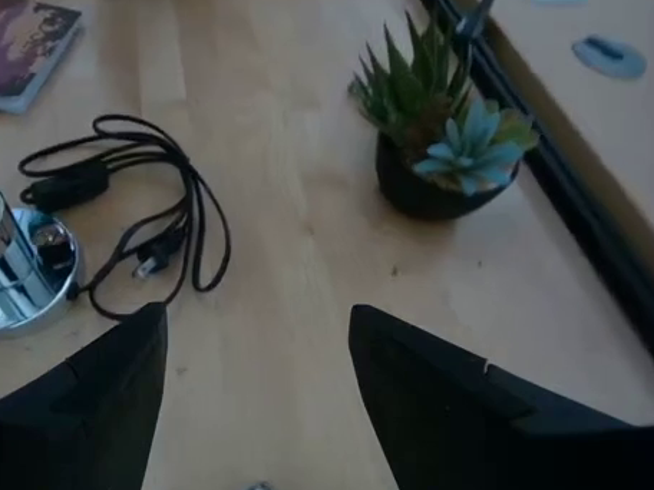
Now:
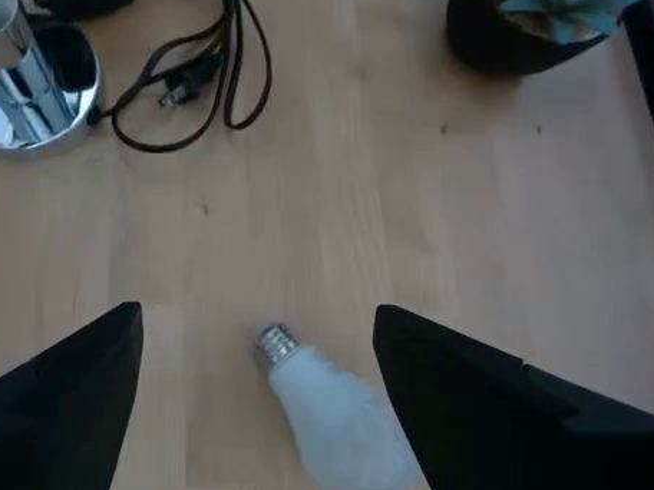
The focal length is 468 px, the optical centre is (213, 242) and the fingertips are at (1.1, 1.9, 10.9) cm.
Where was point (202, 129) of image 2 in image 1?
[174, 293]
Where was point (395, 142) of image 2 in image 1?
[351, 288]
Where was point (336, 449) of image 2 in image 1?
out of view
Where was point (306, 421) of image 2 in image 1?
out of view
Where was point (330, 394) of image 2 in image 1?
out of view
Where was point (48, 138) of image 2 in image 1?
[31, 315]
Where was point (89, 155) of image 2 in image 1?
[68, 329]
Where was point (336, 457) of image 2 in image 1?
out of view
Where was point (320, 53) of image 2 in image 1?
[272, 218]
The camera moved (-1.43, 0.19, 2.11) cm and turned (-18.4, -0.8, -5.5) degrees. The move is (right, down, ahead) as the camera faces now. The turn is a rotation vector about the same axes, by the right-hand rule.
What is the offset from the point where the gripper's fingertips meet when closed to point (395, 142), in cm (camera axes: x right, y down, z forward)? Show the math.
Match in image 1: (351, 288)
Lens distortion: small
With the camera's turn undone = (351, 288) rotated by (18.4, 0.8, 5.5) degrees = (363, 150)
Parallax in x = 363 - 395 = -32 px
Pixels from centre = 363 - 213 = 150 px
Depth = (focal length * move right - pixels from centre * move ahead) / parallax = (468 * (-1.43) - 150 * 2.11) / (-32) = (-669.24 - 316.5) / (-32) = -985.74 / (-32) = 30.8 cm
Right of the camera = (x - centre x) * depth / focal length = (395 - 213) * 30.8 / 468 = 12.0 cm
Down from the camera = (y - centre y) * depth / focal length = (142 - 242) * 30.8 / 468 = -6.6 cm
From the fingertips = (right, down, depth) - fingertips = (12.0, -6.6, 30.8) - (1.1, 1.9, 10.9) = (10.9, -8.5, 19.9) cm
Would the fingertips close on that exact spot? no
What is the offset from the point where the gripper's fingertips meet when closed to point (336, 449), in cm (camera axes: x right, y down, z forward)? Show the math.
Match in image 1: out of view, so can't triangulate
Estimated depth: about 21.5 cm
Right of the camera = (x - centre x) * depth / focal length = (336 - 213) * 21.5 / 468 = 5.7 cm
Down from the camera = (y - centre y) * depth / focal length = (449 - 242) * 21.5 / 468 = 9.5 cm
From the fingertips = (right, down, depth) - fingertips = (5.7, 9.5, 21.5) - (1.1, 1.9, 10.9) = (4.6, 7.6, 10.6) cm
Would the fingertips close on that exact spot? no
